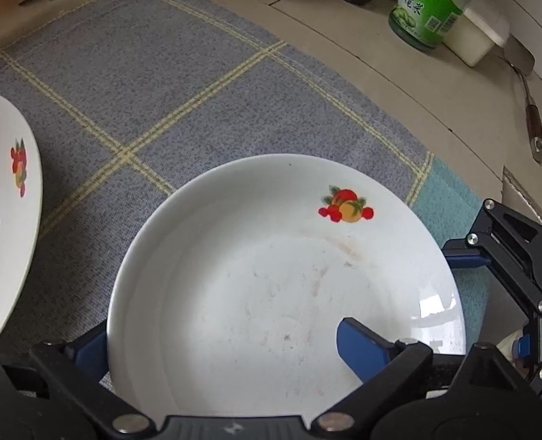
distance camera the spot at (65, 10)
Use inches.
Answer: Approx. 9.0 inches.
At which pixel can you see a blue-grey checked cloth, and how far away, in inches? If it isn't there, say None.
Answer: (163, 79), 8.5 inches
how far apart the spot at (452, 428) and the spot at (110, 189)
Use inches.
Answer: Approx. 7.1 inches.
